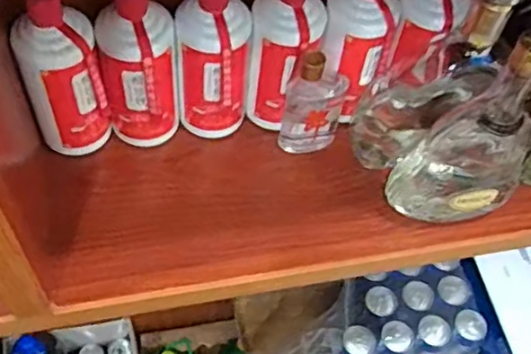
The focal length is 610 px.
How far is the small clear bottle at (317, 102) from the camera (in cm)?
64.9
